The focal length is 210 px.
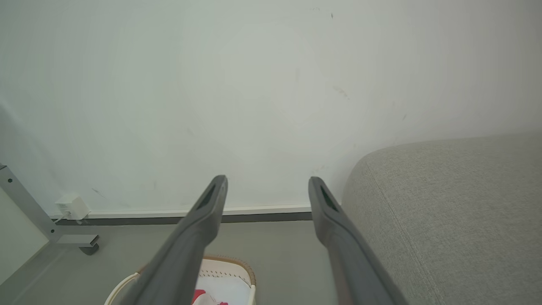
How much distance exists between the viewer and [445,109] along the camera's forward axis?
1.641 ft

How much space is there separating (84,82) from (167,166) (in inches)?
12.81

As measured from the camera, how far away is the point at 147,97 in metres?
0.570

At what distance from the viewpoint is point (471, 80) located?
18.03 inches

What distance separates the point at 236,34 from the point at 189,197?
54.3cm

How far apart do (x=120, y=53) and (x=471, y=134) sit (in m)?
0.943

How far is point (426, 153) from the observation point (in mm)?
362

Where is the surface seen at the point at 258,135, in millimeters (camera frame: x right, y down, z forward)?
(-34, -96, 595)

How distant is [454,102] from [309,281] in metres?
0.589

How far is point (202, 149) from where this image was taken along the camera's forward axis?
64.0cm

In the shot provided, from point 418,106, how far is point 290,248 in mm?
534

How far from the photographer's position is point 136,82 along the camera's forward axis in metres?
0.551

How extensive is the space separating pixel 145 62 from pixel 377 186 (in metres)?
0.616

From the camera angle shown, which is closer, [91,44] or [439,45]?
[439,45]

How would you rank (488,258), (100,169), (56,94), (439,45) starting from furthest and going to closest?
(100,169), (56,94), (439,45), (488,258)

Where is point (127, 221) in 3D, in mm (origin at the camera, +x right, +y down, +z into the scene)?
(-598, 221, 850)

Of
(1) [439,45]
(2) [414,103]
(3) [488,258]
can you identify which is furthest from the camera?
(2) [414,103]

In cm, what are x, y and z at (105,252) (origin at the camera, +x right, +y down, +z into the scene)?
(-61.7, 31.4, 75.2)

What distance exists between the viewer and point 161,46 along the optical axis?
49.8 centimetres

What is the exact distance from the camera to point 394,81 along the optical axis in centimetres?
48.3

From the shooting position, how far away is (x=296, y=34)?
457 millimetres

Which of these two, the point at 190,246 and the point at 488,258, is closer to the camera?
the point at 190,246

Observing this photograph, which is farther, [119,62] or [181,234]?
[119,62]
